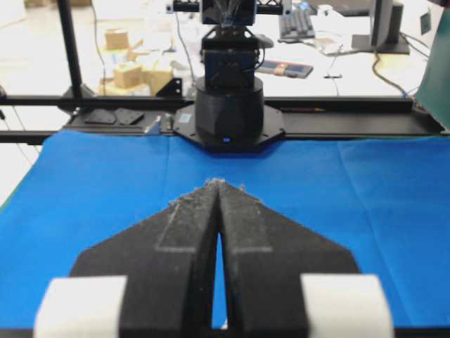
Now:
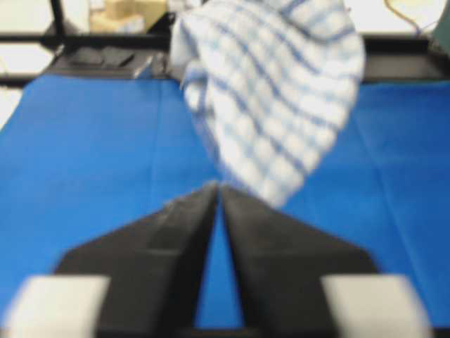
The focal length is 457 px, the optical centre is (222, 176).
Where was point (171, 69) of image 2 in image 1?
[177, 127]
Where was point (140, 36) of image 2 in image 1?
[150, 98]
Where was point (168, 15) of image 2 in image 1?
[174, 80]
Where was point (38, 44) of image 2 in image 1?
[56, 106]
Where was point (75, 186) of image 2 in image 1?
[90, 226]
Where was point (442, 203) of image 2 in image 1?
[427, 241]
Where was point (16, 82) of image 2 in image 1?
[35, 139]
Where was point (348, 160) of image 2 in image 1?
[340, 205]
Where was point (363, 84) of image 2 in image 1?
[352, 138]
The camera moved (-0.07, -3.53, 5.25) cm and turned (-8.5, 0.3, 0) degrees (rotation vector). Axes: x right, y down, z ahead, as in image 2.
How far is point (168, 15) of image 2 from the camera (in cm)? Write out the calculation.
Same point in image 1: (174, 80)
Lens distortion: small
Without the rotation = (174, 80) rotated by (8.5, -0.3, 0) degrees = (169, 6)
Disparity in y = 6 - 15 = -9 px, too small to triangulate
Depth: about 92.2 cm
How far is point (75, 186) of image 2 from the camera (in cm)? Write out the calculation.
Same point in image 1: (90, 226)
Lens distortion: small
Without the rotation = (90, 226) rotated by (8.5, -0.3, 0) degrees = (88, 158)
Disparity in y = 158 - 186 = -28 px
Pixels from centre = 158 - 176 = -18 px
Depth = (focal length * move down - pixels from centre * move ahead) / disparity = (457 * (-3.53) - (-18) * 5.25) / (-28) = (-1613.21 - (-94.5)) / (-28) = -1518.71 / (-28) = 54.2 cm
